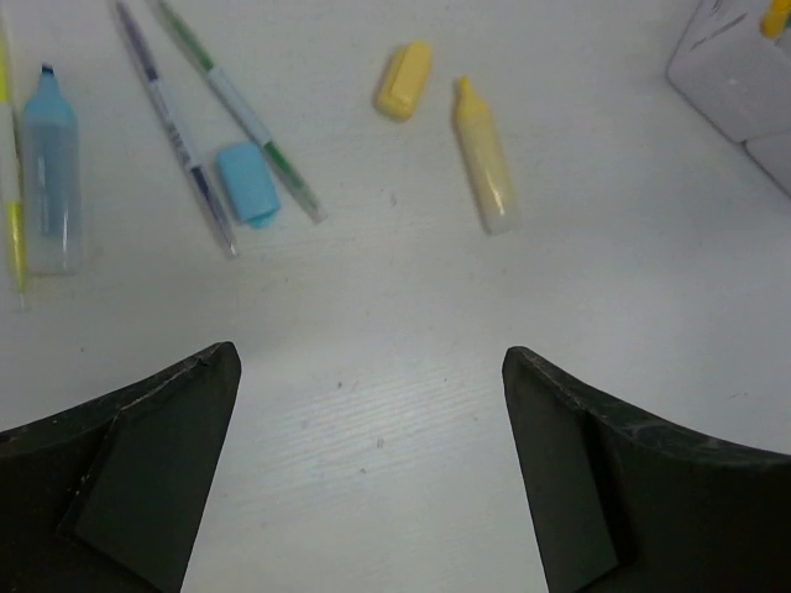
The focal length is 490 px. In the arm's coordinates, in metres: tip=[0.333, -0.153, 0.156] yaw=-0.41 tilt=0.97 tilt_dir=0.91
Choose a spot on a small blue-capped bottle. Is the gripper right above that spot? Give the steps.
Small blue-capped bottle: at (51, 148)
Going straight down, the gripper lands at: (296, 339)
Gap right in the image ≈ -0.122 m
Gap up in the image ≈ 0.095 m
Image right, in the arm's axes = (cos(yaw), sin(yaw)) = (cos(-0.41), sin(-0.41)) = (0.917, -0.399)
Image up, in the arm's axes = (-sin(yaw), cos(yaw)) = (0.399, 0.917)
Move = gap right × image right + gap up × image up = -0.122 × (0.917, -0.399) + 0.095 × (0.399, 0.917) = (-0.074, 0.136) m
New position = tip + move = (0.333, -0.153) + (-0.074, 0.136) = (0.259, -0.017) m
Distance to move = √((-0.074)² + 0.136²) = 0.155 m
Lined up (within 0.02 m)? 0.155 ≥ 0.02, so no
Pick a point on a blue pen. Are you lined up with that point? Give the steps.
Blue pen: at (182, 145)
Going straight down, the gripper lands at: (296, 339)
Gap right in the image ≈ -0.063 m
Gap up in the image ≈ 0.105 m
Image right, in the arm's axes = (cos(yaw), sin(yaw)) = (cos(-0.41), sin(-0.41)) = (0.917, -0.399)
Image up, in the arm's axes = (-sin(yaw), cos(yaw)) = (0.399, 0.917)
Move = gap right × image right + gap up × image up = -0.063 × (0.917, -0.399) + 0.105 × (0.399, 0.917) = (-0.016, 0.121) m
New position = tip + move = (0.333, -0.153) + (-0.016, 0.121) = (0.317, -0.032) m
Distance to move = √((-0.016)² + 0.121²) = 0.122 m
Lined up (within 0.02 m)? 0.122 ≥ 0.02, so no
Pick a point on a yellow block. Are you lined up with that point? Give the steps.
Yellow block: at (399, 93)
Going straight down, the gripper lands at: (296, 339)
Gap right in the image ≈ 0.057 m
Gap up in the image ≈ 0.146 m
Image right, in the arm's axes = (cos(yaw), sin(yaw)) = (cos(-0.41), sin(-0.41)) = (0.917, -0.399)
Image up, in the arm's axes = (-sin(yaw), cos(yaw)) = (0.399, 0.917)
Move = gap right × image right + gap up × image up = 0.057 × (0.917, -0.399) + 0.146 × (0.399, 0.917) = (0.111, 0.111) m
New position = tip + move = (0.333, -0.153) + (0.111, 0.111) = (0.444, -0.042) m
Distance to move = √(0.111² + 0.111²) = 0.157 m
Lined up (within 0.02 m)? 0.157 ≥ 0.02, so no
